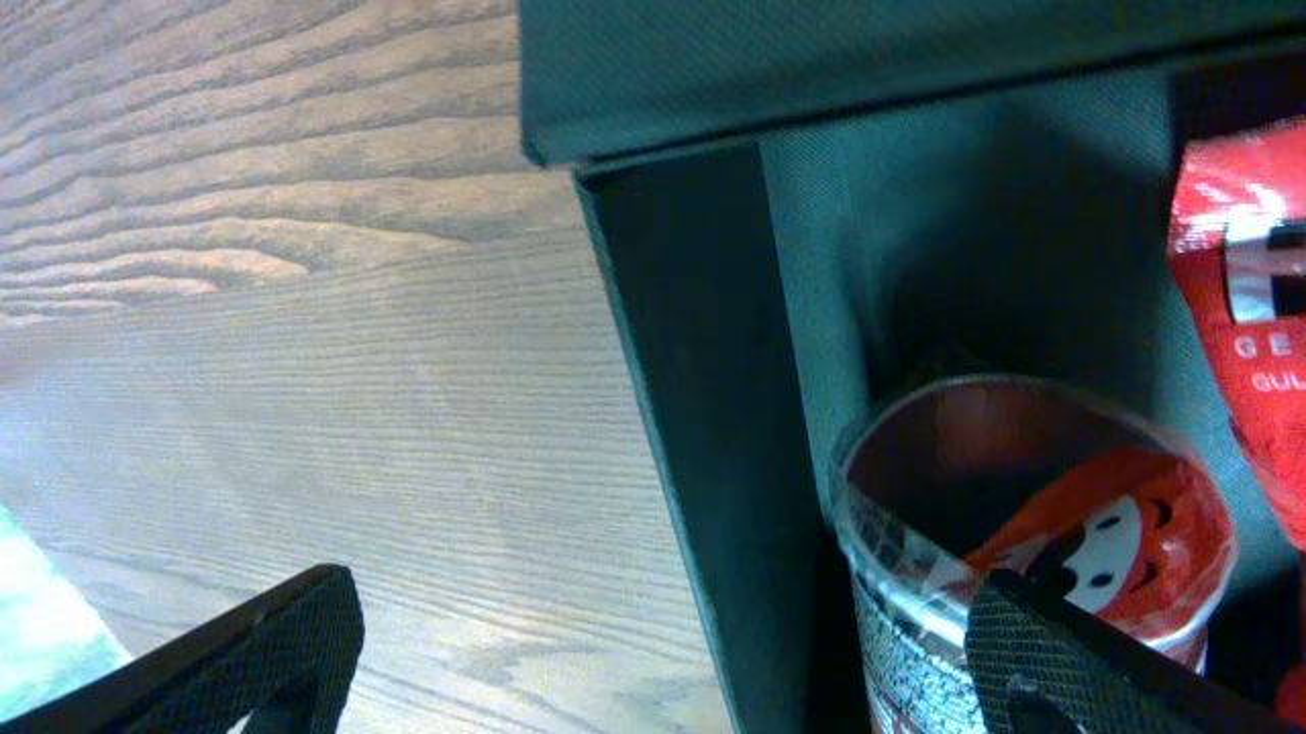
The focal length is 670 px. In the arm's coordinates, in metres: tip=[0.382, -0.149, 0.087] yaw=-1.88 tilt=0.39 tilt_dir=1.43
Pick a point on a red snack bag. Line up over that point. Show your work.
Red snack bag: pixel (1235, 251)
Where the gripper would land: (710, 489)
Error right in the picture ≈ 0.076 m
Error up in the picture ≈ 0.039 m
Picture right, in the arm's axes = (cos(yaw), sin(yaw)) = (cos(-1.88), sin(-1.88)) = (-0.304, -0.953)
Picture up, in the arm's axes = (-sin(yaw), cos(yaw)) = (0.953, -0.304)
Move = error right * picture right + error up * picture up = 0.076 * (-0.304, -0.953) + 0.039 * (0.953, -0.304) = (0.014, -0.084) m
Goal = tip + move = (0.382, -0.149) + (0.014, -0.084) = (0.396, -0.233) m
Distance to move = sqrt(0.014^2 + (-0.084)^2) = 0.085 m
Lined up before moving (within 0.02 m)? 0.085 >= 0.02, so no
